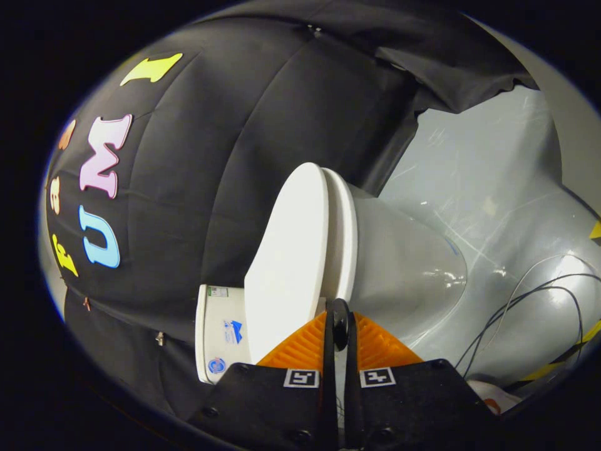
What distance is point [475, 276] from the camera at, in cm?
33.8 centimetres
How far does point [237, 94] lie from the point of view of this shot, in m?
0.530 metres
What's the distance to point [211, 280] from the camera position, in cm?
86.0 centimetres
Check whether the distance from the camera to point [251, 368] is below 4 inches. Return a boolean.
true
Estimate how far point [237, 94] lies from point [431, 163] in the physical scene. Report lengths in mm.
730 millimetres
